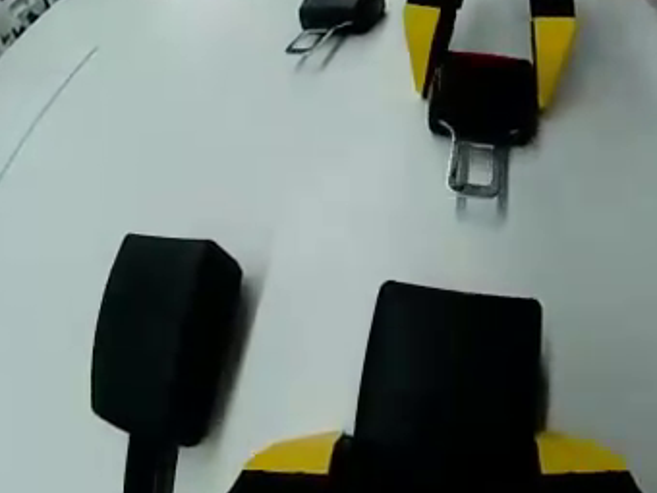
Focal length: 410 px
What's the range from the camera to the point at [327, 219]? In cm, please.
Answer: 17.3 centimeters
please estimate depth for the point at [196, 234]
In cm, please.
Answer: 18.6 centimeters
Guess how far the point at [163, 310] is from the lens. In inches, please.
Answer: 5.3 inches
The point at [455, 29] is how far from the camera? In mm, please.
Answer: 234 millimeters
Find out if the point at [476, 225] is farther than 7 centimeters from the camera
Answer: yes
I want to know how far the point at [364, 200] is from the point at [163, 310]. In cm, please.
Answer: 9.4 centimeters
